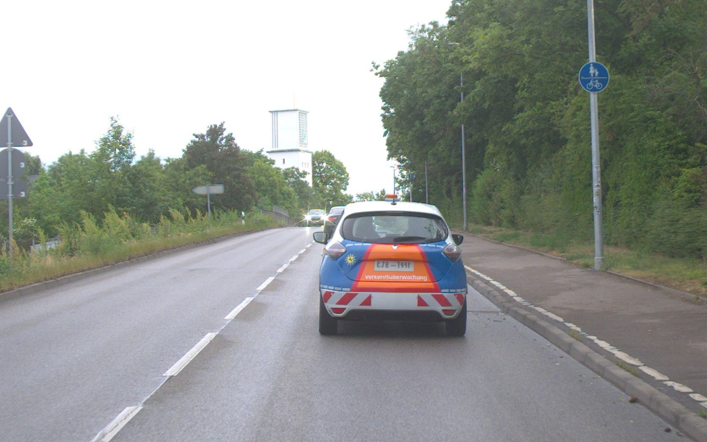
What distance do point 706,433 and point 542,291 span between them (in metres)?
14.4

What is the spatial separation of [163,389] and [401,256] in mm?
4397

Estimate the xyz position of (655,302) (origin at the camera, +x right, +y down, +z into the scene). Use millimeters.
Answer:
(4260, 1135, 20660)

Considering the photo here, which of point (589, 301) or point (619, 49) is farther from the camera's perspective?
point (619, 49)

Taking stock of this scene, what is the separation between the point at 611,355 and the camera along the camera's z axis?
14208 millimetres

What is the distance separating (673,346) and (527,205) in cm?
4277

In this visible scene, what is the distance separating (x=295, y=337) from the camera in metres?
16.4

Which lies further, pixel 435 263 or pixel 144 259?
pixel 144 259

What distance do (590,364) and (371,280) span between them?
9.28 ft

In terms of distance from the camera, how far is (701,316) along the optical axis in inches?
707

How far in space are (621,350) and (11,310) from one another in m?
9.56

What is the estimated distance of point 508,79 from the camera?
54041 mm

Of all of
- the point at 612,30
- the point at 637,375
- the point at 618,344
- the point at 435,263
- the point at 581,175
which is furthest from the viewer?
the point at 581,175

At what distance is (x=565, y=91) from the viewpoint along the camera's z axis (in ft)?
150

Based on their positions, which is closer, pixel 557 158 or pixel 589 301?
pixel 589 301

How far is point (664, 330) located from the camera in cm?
1629

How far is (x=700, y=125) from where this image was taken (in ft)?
106

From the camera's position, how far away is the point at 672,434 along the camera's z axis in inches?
391

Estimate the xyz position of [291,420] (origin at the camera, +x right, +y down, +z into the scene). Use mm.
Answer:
(-449, 1432, 10625)

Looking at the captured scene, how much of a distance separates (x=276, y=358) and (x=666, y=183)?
63.0 feet

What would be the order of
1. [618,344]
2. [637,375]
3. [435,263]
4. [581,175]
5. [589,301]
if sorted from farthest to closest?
[581,175] → [589,301] → [435,263] → [618,344] → [637,375]

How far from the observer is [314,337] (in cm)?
1667

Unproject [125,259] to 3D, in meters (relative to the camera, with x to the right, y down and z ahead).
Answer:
(-5.17, 0.87, 33.33)
